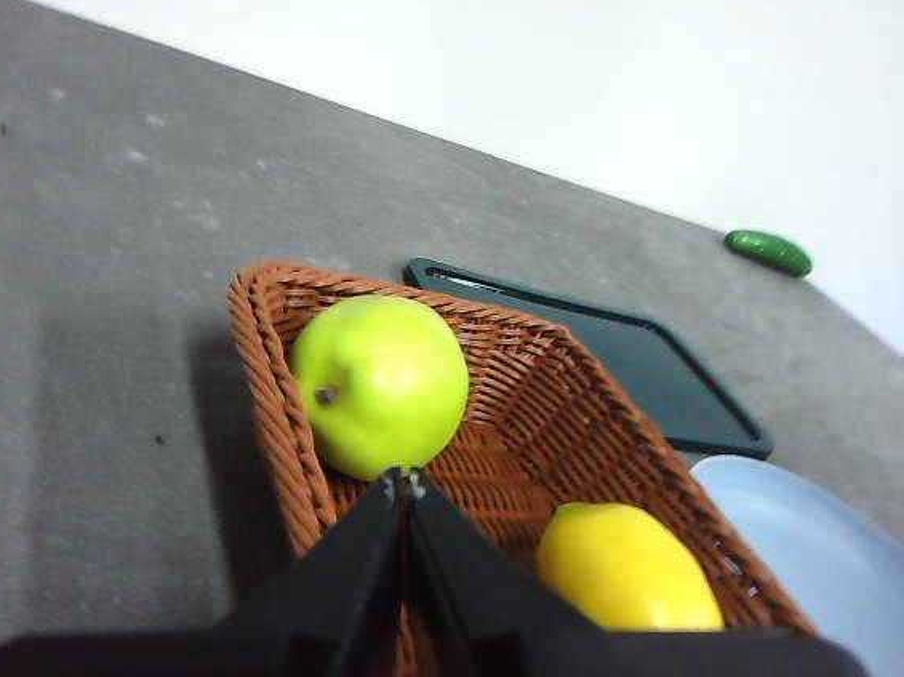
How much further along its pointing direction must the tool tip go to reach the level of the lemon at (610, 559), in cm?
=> 9.5cm.
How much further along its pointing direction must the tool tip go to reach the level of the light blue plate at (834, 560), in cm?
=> 25.7cm.
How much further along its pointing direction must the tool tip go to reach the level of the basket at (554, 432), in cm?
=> 21.2cm.
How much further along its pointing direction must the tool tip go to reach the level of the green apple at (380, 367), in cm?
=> 12.3cm.
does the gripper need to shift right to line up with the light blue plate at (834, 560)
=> Yes.
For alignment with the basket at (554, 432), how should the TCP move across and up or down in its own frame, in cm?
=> 7.6cm right, 9.8cm down.
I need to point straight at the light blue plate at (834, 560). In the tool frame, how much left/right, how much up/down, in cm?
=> 26.3cm right, 20.8cm down.
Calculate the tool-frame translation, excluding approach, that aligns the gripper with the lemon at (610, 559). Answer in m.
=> 0.071m right, 0.086m down.
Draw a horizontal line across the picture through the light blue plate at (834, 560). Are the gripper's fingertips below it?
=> No.
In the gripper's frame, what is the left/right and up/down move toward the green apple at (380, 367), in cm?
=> 0.8cm left, 2.5cm down.
